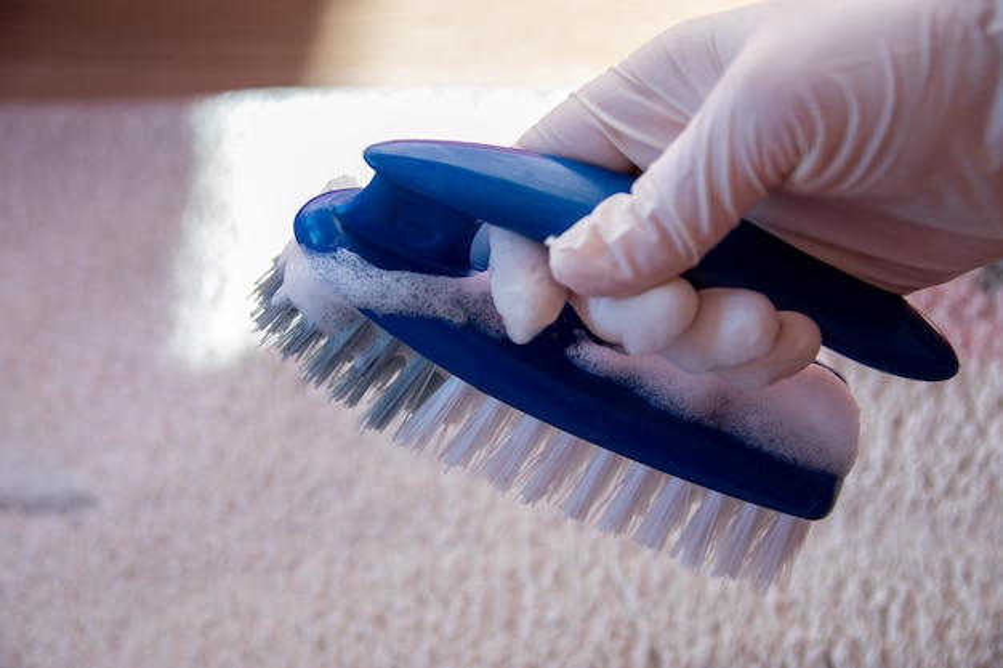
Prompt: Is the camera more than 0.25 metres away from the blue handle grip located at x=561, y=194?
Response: Yes.

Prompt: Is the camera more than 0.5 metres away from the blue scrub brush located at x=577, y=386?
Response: No.

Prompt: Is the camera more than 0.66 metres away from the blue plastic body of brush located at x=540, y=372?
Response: No.

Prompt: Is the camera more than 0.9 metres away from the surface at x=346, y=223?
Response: No.

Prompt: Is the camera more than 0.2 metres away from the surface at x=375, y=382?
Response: Yes.

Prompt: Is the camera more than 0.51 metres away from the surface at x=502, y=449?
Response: No.

